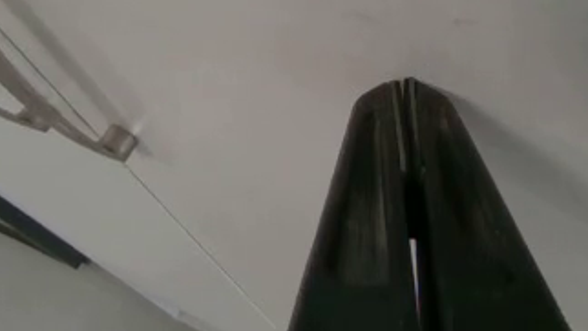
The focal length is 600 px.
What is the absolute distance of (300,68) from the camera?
0.166 meters

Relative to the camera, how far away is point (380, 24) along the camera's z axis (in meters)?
0.131

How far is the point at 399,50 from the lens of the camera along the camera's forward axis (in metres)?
0.135

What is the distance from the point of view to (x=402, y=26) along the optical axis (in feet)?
0.419

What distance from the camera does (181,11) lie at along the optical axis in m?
0.173

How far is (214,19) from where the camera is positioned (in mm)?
168

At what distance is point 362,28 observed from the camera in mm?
136
